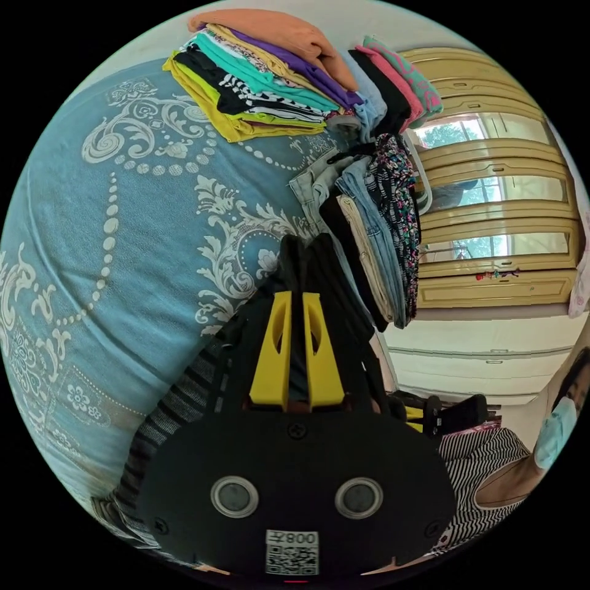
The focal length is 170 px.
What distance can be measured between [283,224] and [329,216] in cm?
10.1

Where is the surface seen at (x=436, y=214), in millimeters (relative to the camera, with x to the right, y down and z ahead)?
(1096, -675, 1019)

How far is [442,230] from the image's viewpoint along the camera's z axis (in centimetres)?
107.1

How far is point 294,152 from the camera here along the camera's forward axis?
1.228ft

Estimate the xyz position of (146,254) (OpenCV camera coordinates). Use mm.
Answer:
(-208, -61, 175)

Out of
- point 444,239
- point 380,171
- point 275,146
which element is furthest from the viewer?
point 444,239

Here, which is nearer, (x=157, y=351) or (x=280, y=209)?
(x=157, y=351)

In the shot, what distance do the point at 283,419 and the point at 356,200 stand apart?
392mm

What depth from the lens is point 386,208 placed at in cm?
28.9

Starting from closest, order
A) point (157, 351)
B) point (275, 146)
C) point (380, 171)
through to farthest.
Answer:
point (157, 351) < point (380, 171) < point (275, 146)

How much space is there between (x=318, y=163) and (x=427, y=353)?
9.330ft

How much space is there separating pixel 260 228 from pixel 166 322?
0.731ft

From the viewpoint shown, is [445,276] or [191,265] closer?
[191,265]

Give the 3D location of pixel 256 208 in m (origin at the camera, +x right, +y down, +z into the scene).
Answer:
(-0.081, -0.175, 0.299)

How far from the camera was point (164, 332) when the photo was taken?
19.1 cm

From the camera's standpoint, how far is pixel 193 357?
0.716ft

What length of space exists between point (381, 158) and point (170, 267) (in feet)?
1.34

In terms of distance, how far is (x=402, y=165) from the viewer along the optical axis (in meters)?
0.21

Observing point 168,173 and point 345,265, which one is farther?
point 345,265

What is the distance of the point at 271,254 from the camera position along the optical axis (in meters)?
0.32

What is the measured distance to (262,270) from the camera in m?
0.31

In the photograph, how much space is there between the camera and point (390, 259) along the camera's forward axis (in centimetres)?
35.8

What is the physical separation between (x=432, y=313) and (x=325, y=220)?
2027 mm
